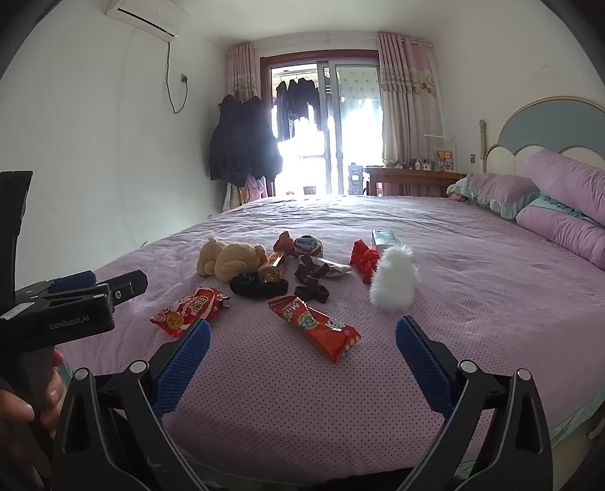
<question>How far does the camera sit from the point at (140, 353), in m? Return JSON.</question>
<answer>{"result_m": 0.211}</answer>
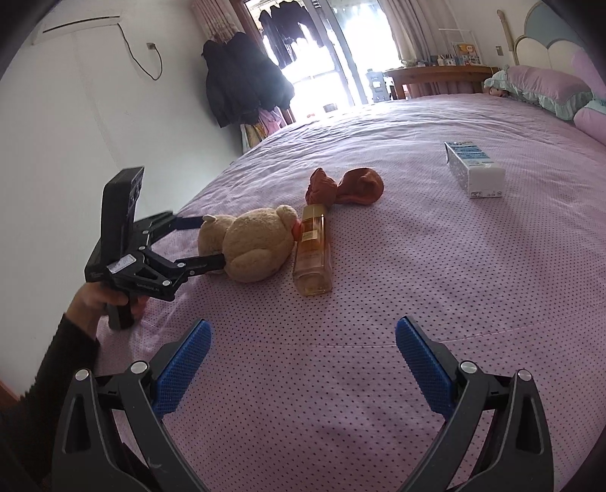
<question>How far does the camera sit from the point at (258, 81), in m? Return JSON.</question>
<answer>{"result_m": 1.676}</answer>
